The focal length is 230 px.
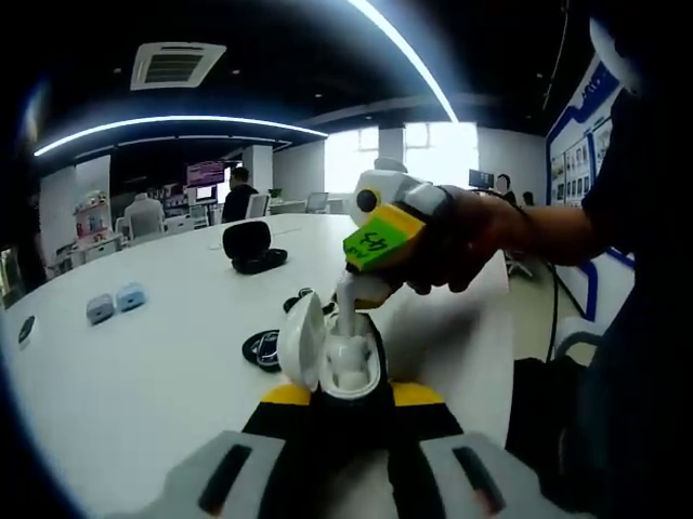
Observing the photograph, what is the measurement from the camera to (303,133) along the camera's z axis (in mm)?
5064

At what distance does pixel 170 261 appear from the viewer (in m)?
0.389

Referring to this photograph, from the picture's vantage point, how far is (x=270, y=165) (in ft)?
19.220

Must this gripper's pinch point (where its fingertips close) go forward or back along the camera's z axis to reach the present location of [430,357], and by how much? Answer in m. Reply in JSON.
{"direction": "forward", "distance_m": 0.022}

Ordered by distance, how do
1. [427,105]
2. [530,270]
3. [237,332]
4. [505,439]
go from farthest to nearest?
[427,105], [530,270], [237,332], [505,439]

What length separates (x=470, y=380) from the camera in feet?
0.394

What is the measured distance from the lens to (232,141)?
4588 millimetres

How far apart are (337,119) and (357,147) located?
0.892m

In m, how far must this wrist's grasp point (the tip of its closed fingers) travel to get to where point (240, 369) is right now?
0.074

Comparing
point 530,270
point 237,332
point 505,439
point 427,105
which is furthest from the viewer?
point 427,105

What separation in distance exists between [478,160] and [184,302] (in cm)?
483.3

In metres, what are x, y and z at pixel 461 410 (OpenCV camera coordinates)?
(0.061, 0.076, 0.099)

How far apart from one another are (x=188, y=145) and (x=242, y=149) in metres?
1.856

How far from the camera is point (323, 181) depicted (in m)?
5.587

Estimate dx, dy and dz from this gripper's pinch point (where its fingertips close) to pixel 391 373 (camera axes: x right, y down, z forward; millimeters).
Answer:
(28, 14, 9)

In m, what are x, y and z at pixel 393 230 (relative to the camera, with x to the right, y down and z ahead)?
(0.020, -0.019, 0.104)

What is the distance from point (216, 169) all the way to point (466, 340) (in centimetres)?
339.2

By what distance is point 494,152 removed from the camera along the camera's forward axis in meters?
3.360

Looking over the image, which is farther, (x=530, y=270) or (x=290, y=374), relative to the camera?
(x=530, y=270)

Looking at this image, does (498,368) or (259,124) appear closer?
(498,368)

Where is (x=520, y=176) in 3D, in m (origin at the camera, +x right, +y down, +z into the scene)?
(3.222, -1.834, 3.194)

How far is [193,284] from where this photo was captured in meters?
0.266

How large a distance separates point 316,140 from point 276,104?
234.7 centimetres

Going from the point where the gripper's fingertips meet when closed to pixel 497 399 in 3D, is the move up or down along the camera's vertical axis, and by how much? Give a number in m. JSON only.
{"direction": "down", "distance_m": 0.026}

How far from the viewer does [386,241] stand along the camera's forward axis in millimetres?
99

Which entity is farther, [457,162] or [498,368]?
[457,162]

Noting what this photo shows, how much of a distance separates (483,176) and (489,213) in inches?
172.45
